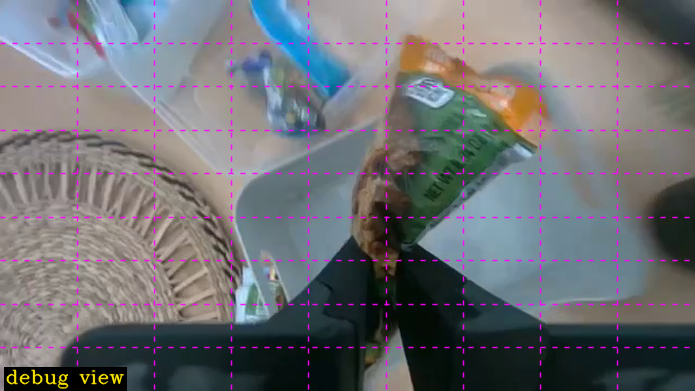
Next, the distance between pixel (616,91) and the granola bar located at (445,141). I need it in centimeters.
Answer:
About 26.2 cm
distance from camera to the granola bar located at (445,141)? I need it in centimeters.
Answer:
About 7.9 cm
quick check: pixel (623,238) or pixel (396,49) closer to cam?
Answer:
Pixel (623,238)
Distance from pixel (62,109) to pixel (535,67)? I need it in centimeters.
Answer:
About 41.5 cm
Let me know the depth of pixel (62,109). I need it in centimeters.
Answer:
About 32.2 cm
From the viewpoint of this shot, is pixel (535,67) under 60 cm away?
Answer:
Yes
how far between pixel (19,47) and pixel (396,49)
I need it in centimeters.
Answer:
About 27.9 cm
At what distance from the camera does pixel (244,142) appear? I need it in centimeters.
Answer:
About 29.4 cm
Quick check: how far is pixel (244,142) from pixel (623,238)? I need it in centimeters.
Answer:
About 27.9 cm
